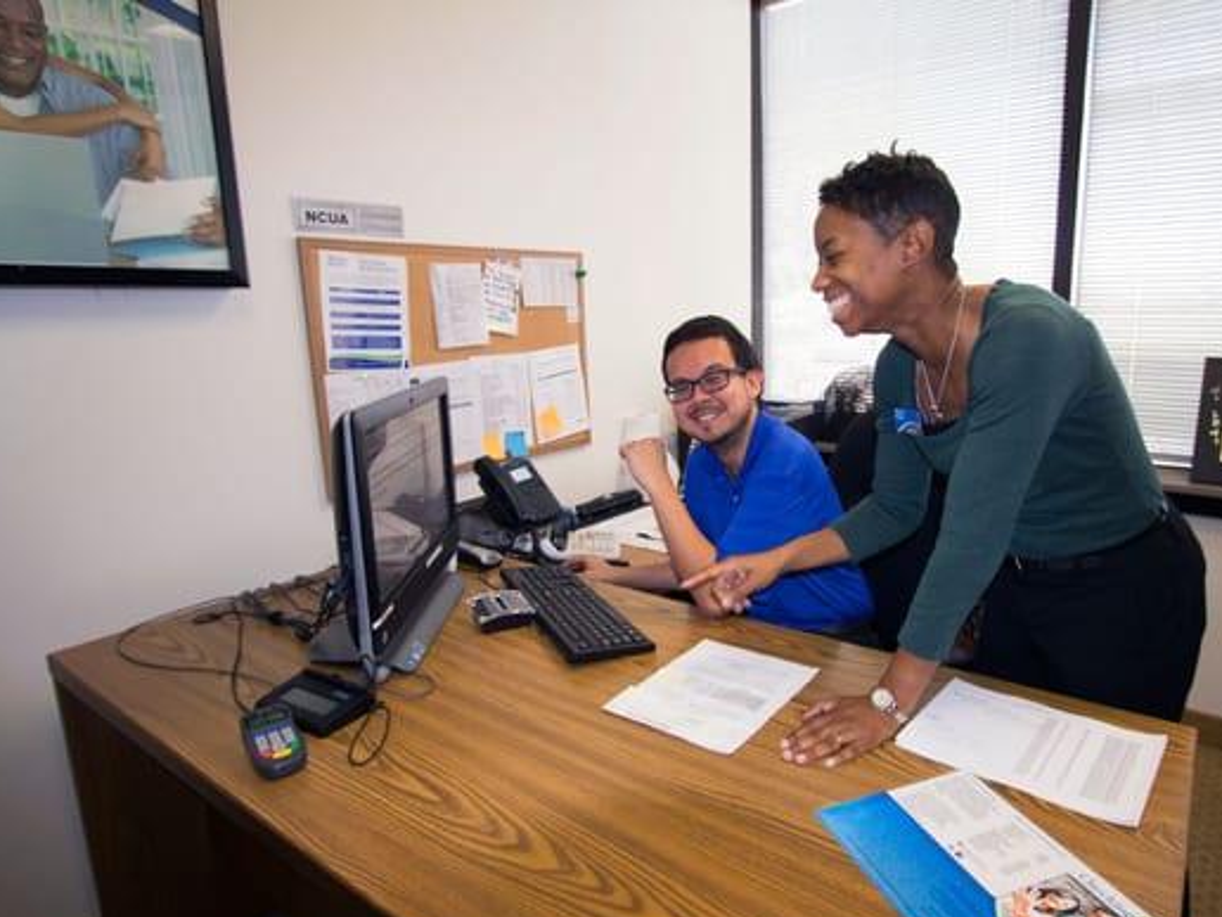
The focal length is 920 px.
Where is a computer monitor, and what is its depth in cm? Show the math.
Position in the image: (394, 531)
Endpoints: (380, 678), (406, 389)
Size in pixels = √((406 − 380)² + (678 − 389)²) = 290 px
True size ≈ 38.1 cm
Distance from the camera = focal length × true size ÷ size in pixels = 920 × 38.1 ÷ 290 = 120.9 cm
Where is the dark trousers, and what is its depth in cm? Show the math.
Position in the image: (1102, 621)
Endpoints: (976, 648), (1204, 605)
Size in pixels = √((1204 − 976)² + (648 − 605)²) = 232 px
True size ≈ 31.9 cm
Distance from the camera = focal length × true size ÷ size in pixels = 920 × 31.9 ÷ 232 = 126.5 cm
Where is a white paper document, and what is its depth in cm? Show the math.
Position in the image: (1038, 749)
Endpoints: (917, 716), (1152, 783)
Size in pixels = √((1152 − 917)² + (783 − 716)²) = 244 px
True size ≈ 26.2 cm
Distance from the camera = focal length × true size ÷ size in pixels = 920 × 26.2 ÷ 244 = 98.8 cm
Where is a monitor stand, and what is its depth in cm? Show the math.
Position in the image: (403, 638)
Endpoints: (313, 662), (462, 595)
Size in pixels = √((462 − 313)² + (662 − 595)²) = 163 px
True size ≈ 22.7 cm
Distance from the camera = focal length × true size ÷ size in pixels = 920 × 22.7 ÷ 163 = 128.1 cm
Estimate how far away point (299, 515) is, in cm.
163.9
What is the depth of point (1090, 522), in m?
1.23
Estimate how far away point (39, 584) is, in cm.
134.5
